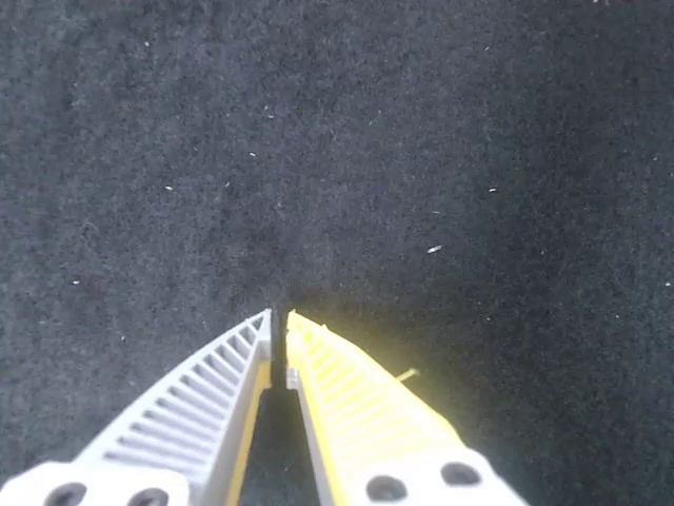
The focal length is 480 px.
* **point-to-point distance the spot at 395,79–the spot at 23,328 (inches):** 5
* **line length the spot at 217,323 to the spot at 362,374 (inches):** 2
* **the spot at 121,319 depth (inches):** 5
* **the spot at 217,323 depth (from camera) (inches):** 5
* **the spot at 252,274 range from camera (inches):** 5
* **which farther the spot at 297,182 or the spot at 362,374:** spot at 297,182
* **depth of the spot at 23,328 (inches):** 5
